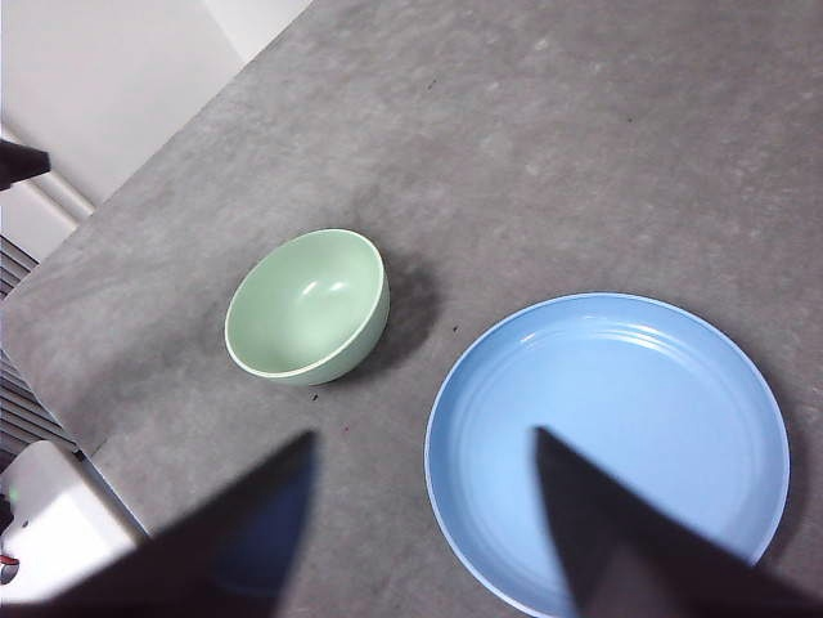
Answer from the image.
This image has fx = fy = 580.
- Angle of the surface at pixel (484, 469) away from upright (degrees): 78
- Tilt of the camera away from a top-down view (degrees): 42
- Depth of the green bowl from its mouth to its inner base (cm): 5.3
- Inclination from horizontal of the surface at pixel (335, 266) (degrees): 54
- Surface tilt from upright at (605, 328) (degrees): 57
